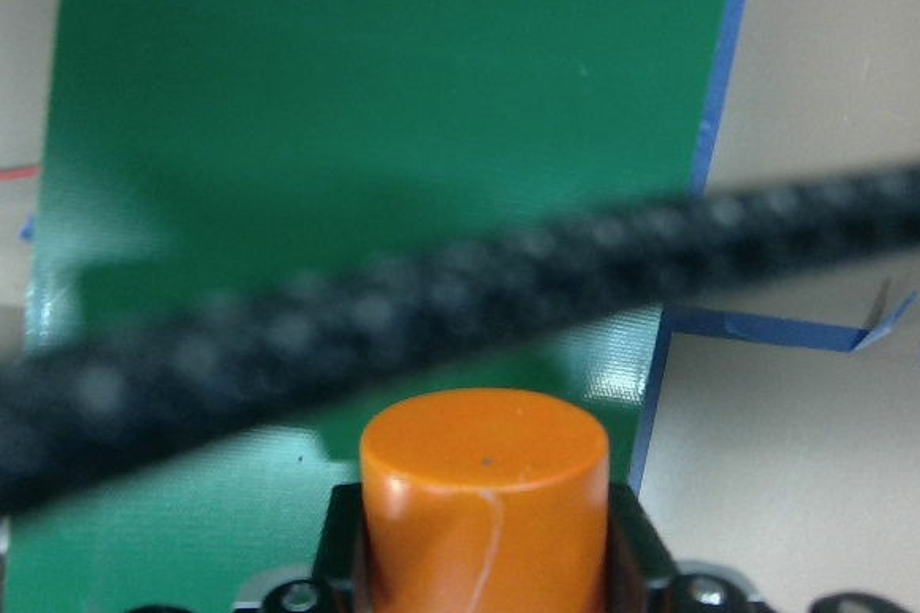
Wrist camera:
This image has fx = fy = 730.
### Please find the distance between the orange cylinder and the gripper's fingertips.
Approximately 45 mm.

